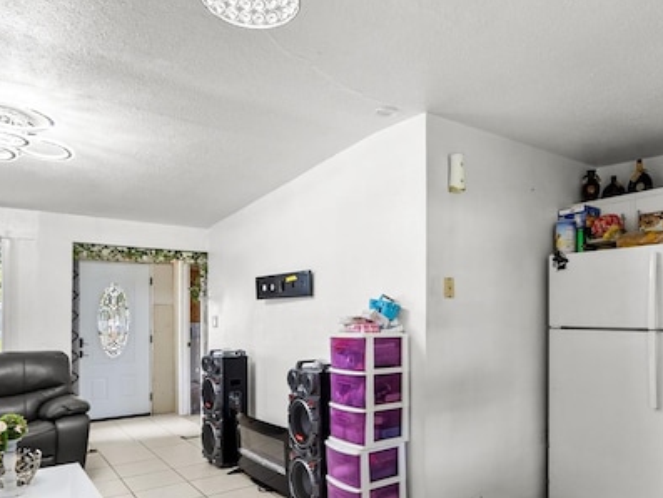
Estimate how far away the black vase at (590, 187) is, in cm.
368.7
